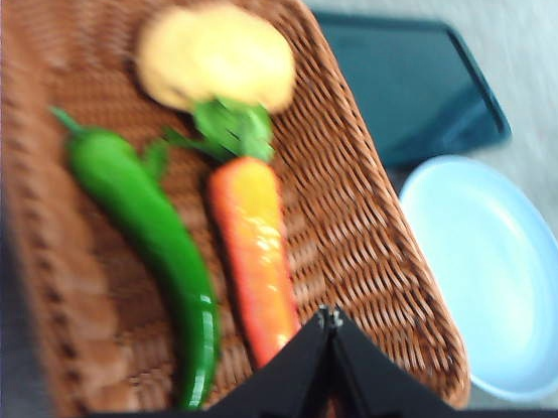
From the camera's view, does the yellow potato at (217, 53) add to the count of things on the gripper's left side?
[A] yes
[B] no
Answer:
[A]
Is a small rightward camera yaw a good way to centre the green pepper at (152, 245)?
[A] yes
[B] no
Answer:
[B]
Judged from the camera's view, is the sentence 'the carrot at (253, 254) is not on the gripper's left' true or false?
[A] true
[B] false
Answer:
[B]
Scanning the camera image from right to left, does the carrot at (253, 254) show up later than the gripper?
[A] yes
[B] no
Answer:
[A]
